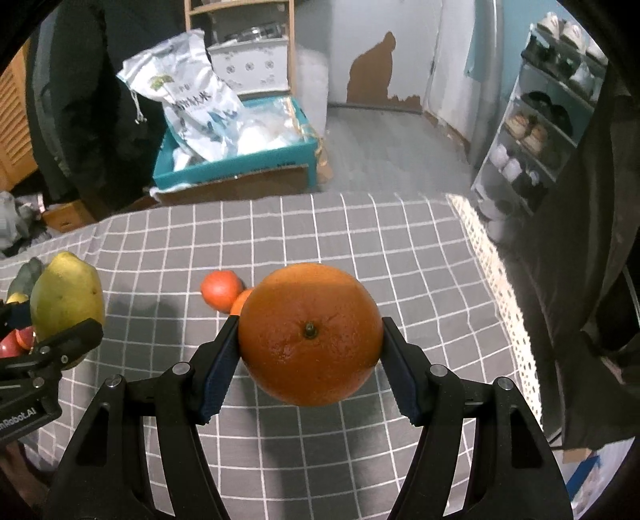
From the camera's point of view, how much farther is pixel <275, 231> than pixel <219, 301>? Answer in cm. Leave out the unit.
7.7
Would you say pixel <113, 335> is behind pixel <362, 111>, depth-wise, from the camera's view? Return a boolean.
false
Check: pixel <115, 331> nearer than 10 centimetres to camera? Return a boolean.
false
